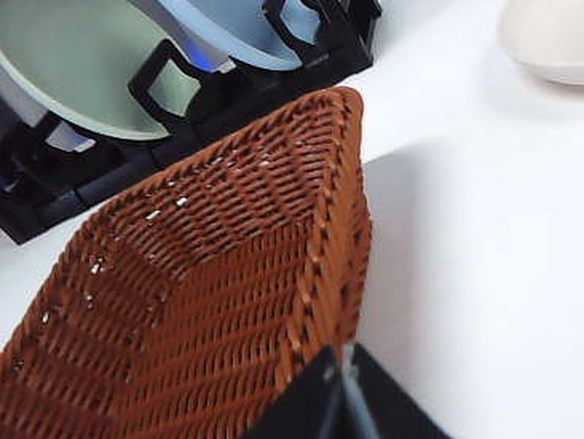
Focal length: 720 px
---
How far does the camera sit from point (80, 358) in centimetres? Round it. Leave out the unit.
38
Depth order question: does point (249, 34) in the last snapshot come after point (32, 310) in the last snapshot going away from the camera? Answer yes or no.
Yes.
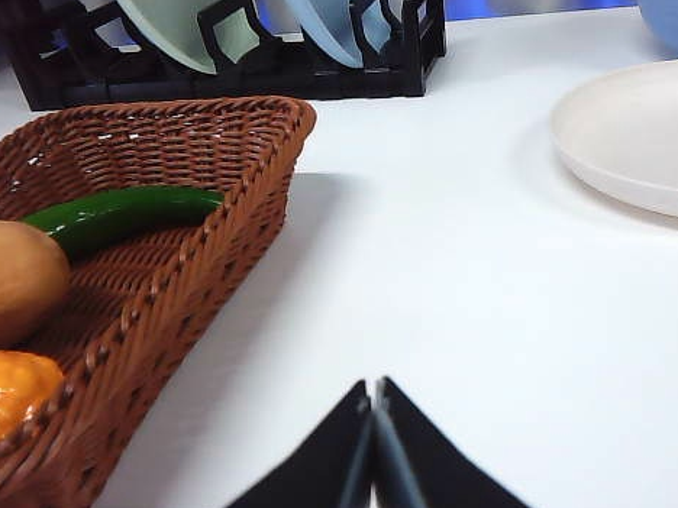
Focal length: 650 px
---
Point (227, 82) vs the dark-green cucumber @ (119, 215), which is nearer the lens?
dark-green cucumber @ (119, 215)
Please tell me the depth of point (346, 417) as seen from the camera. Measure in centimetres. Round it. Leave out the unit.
11
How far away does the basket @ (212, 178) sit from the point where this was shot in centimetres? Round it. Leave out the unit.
43
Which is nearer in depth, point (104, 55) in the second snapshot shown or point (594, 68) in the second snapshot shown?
point (594, 68) in the second snapshot shown
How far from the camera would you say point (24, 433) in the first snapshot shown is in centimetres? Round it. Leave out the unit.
34
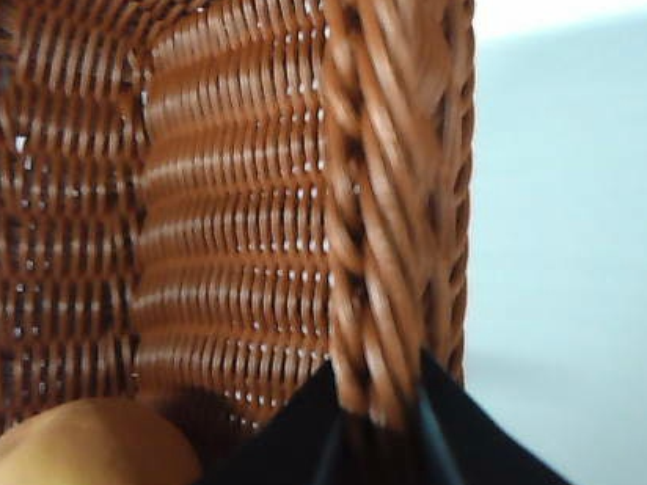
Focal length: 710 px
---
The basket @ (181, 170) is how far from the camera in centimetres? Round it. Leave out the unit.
25
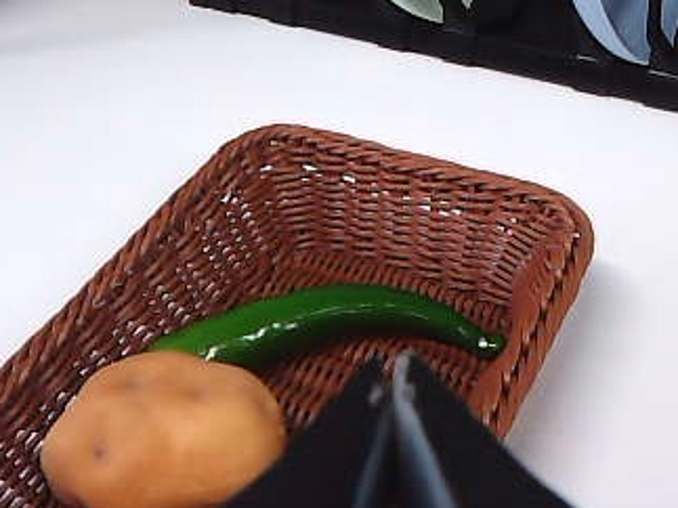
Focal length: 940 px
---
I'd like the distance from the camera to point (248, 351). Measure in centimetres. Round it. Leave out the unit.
42
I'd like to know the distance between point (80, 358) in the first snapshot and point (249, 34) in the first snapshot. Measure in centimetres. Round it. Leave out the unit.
32
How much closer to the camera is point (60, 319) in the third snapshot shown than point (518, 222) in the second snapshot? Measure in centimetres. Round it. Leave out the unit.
12
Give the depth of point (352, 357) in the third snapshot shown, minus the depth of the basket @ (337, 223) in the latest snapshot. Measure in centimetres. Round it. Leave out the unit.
-39
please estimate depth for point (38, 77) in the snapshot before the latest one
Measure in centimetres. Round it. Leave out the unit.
25
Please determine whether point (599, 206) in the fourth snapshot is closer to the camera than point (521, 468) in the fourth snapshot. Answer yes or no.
No.
